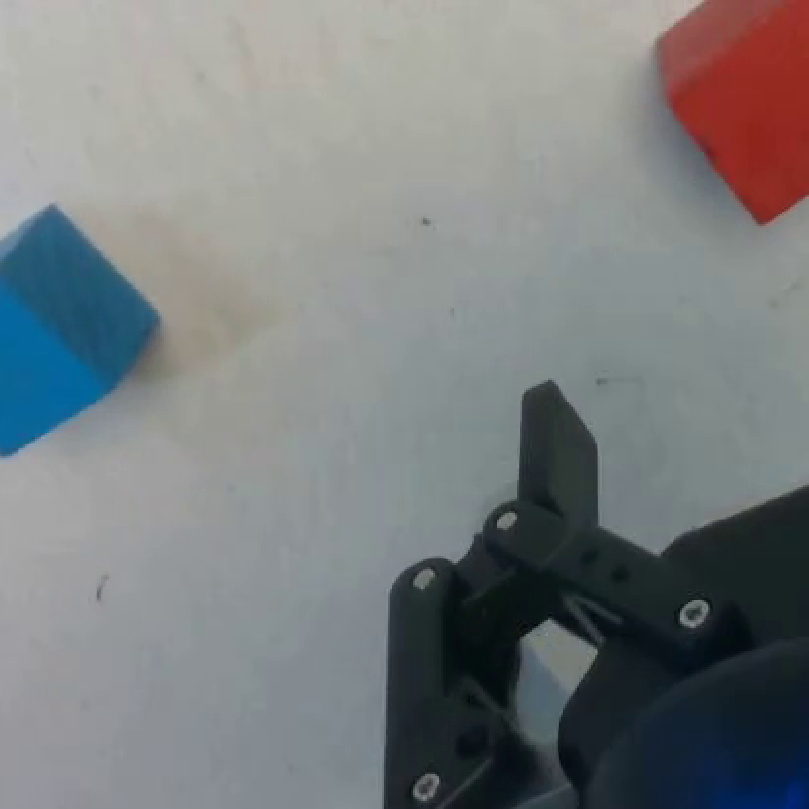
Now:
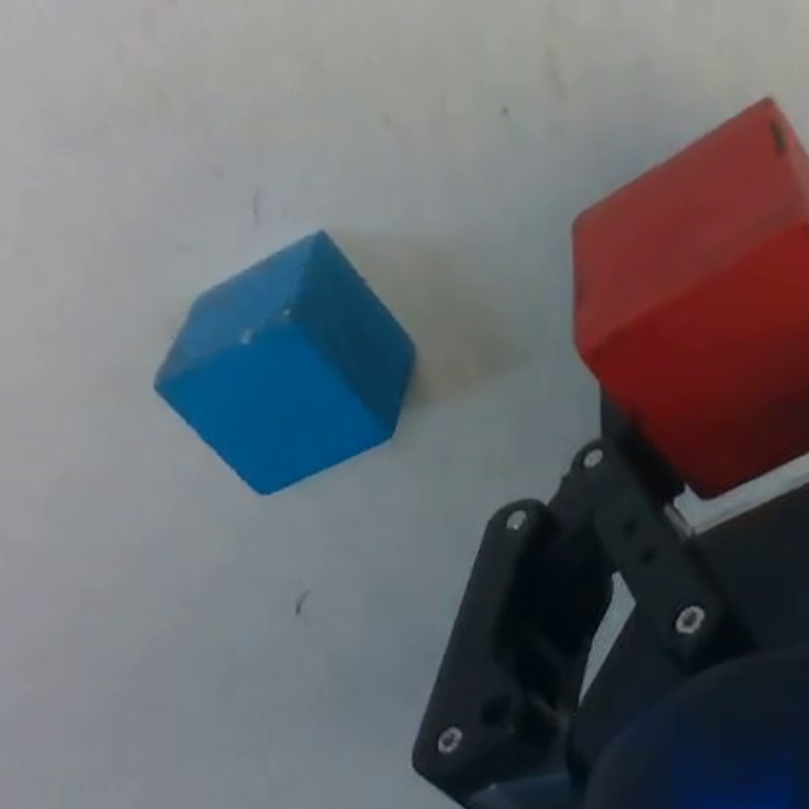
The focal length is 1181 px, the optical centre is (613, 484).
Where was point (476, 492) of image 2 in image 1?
[249, 461]
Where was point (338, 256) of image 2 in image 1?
[68, 227]
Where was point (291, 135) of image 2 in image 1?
[9, 114]
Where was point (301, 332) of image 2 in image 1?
[8, 287]
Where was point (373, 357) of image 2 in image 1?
[102, 318]
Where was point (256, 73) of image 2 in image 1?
out of view
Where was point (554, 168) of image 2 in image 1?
[257, 130]
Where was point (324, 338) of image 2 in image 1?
[38, 295]
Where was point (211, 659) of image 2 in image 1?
[27, 651]
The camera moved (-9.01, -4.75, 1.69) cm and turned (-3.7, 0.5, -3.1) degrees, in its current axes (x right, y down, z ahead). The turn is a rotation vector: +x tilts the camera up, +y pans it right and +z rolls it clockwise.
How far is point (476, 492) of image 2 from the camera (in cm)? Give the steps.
Same point in image 1: (249, 461)
Lens distortion: small
With the camera's turn undone = (249, 461) rotated by (3.7, -0.5, 3.1) degrees = (240, 364)
Disparity in x = 240 − 476 = -236 px
Pixels from centre = 240 − 613 = -373 px
Depth = (focal length × move right − pixels from centre × move ahead) ÷ disparity = (1181 × (-9.01) − (-373) × 1.69) ÷ (-236) = (-10640.81 − (-630.37)) ÷ (-236) = -10010.44 ÷ (-236) = 42.4 cm
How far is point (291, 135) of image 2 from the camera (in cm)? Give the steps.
Same point in image 1: (9, 114)
Lens distortion: small
With the camera's turn undone = (9, 114) rotated by (3.7, -0.5, 3.1) degrees = (5, -7)
Disparity in x = 5 − 291 = -286 px
Pixels from centre = 5 − 613 = -608 px
Depth = (focal length × move right − pixels from centre × move ahead) ÷ disparity = (1181 × (-9.01) − (-608) × 1.69) ÷ (-286) = (-10640.81 − (-1027.52)) ÷ (-286) = -9613.29 ÷ (-286) = 33.6 cm
